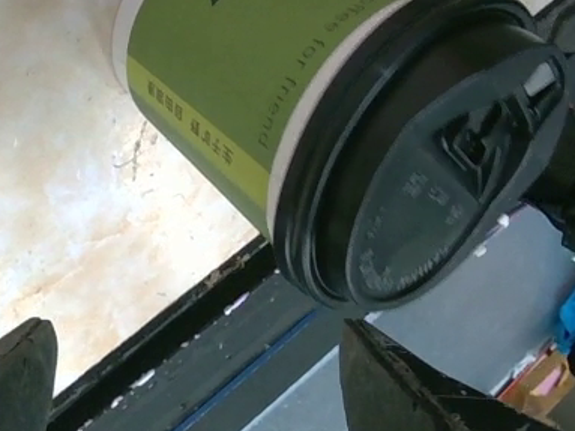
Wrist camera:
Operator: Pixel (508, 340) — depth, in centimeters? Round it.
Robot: 75 cm
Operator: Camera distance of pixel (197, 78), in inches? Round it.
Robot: 7 in
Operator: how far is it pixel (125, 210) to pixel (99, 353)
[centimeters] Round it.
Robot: 8 cm
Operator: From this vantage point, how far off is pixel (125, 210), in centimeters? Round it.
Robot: 26 cm
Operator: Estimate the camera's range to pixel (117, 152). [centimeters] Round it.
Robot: 24 cm
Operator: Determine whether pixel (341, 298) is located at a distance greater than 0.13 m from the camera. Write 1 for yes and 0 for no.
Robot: 1
